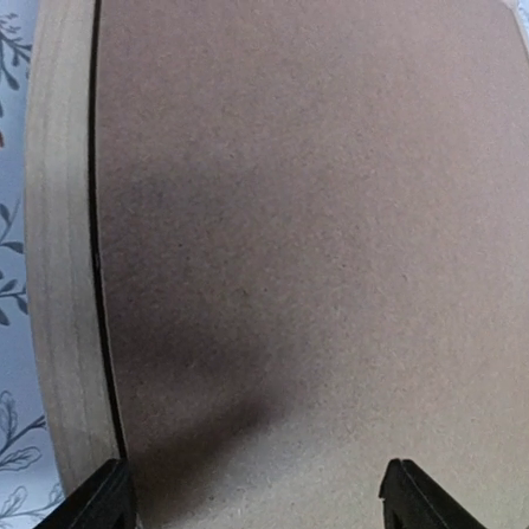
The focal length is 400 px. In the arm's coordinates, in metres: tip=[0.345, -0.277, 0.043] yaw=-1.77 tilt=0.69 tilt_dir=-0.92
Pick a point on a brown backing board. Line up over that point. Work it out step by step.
Brown backing board: at (337, 269)
Where the gripper would land: (210, 442)
Error right in the picture ≈ 0.052 m
Error up in the picture ≈ 0.059 m
Picture right, in the arm's axes = (cos(yaw), sin(yaw)) = (cos(-1.77), sin(-1.77)) = (-0.198, -0.980)
Picture up, in the arm's axes = (-sin(yaw), cos(yaw)) = (0.980, -0.198)
Move = error right × picture right + error up × picture up = 0.052 × (-0.198, -0.980) + 0.059 × (0.980, -0.198) = (0.048, -0.063) m
New position = tip + move = (0.345, -0.277) + (0.048, -0.063) = (0.393, -0.340) m
Length of the move = √(0.048² + (-0.063)²) = 0.079 m
Lined up to begin with (within 0.02 m)? 0.079 ≥ 0.02, so no
